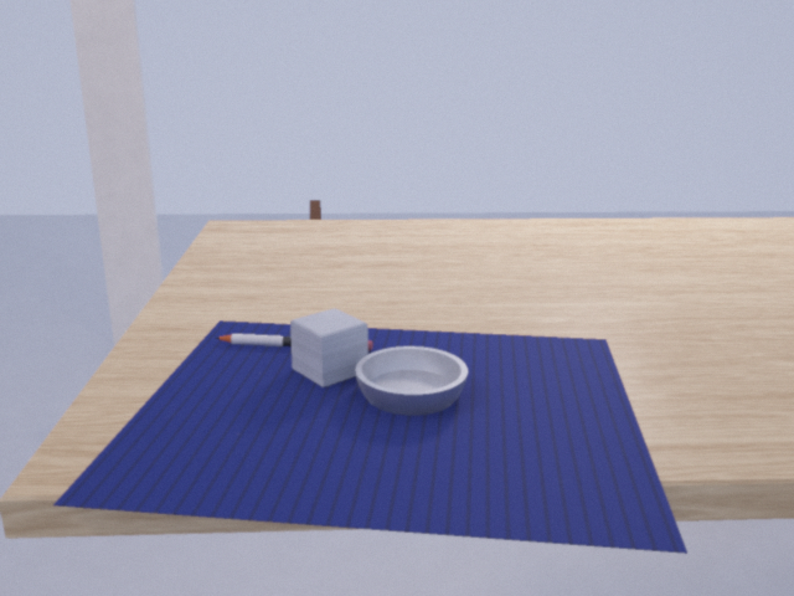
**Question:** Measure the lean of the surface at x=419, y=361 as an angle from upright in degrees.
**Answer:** 19

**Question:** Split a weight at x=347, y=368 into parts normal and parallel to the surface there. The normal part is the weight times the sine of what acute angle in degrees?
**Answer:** 0

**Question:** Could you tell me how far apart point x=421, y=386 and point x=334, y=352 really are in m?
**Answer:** 0.069

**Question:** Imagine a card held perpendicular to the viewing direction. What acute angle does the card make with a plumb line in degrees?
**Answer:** 20

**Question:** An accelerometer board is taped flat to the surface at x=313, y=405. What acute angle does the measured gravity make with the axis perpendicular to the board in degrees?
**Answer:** 0

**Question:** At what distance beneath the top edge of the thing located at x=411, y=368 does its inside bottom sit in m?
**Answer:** 0.016

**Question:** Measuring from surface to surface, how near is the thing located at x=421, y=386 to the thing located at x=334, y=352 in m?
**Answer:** 0.007

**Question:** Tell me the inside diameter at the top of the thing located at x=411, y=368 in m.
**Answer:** 0.072

